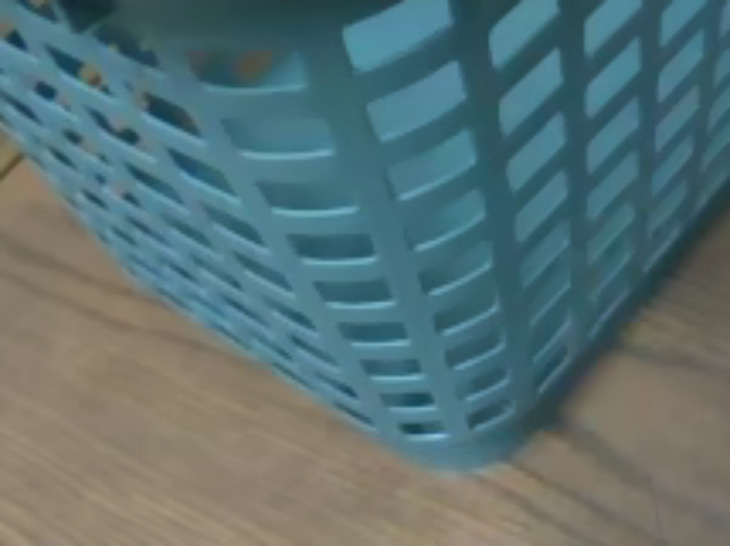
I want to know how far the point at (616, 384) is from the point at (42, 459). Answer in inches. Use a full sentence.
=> The point at (616, 384) and the point at (42, 459) sit about 10.0 inches from each other.
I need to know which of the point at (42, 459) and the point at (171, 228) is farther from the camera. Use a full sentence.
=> Of the point at (42, 459) and the point at (171, 228), the one farther from the camera is the point at (42, 459).
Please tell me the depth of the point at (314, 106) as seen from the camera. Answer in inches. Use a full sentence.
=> Measured from the camera, the point at (314, 106) is 9.6 inches away.
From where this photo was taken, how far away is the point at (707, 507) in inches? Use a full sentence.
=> The distance between the camera and the point at (707, 507) comes out to 15.8 inches.
